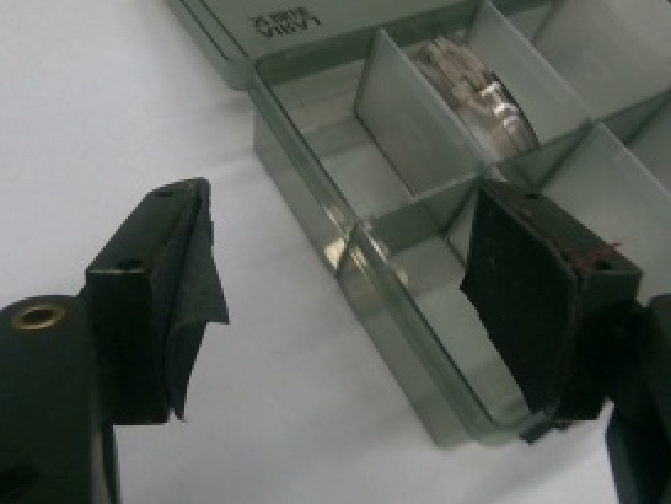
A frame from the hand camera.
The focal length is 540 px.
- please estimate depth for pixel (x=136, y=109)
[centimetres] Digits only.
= 20.1
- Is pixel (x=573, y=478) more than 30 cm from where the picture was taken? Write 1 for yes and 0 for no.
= 0
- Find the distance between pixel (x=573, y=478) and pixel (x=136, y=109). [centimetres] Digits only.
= 19.7
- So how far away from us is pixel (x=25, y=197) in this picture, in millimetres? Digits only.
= 175
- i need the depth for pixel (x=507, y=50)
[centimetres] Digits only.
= 20.2
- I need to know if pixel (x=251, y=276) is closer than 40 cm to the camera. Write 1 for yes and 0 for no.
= 1
